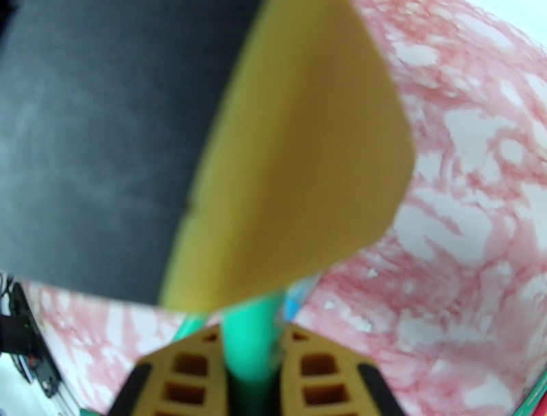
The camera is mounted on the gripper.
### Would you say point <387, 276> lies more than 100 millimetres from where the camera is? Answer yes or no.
Yes

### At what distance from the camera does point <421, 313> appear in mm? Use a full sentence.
The distance between the lens and point <421, 313> is 158 millimetres.

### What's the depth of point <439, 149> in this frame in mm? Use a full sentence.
The estimated depth of point <439, 149> from the camera is 190 millimetres.

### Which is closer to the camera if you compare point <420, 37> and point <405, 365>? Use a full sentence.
Point <420, 37> and point <405, 365> differ in depth, and the closer of them is point <405, 365>.

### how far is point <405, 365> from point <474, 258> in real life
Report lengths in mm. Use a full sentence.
The distance separating point <474, 258> and point <405, 365> is roughly 90 millimetres.

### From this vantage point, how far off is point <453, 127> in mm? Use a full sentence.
The distance from the camera to point <453, 127> is 190 millimetres.

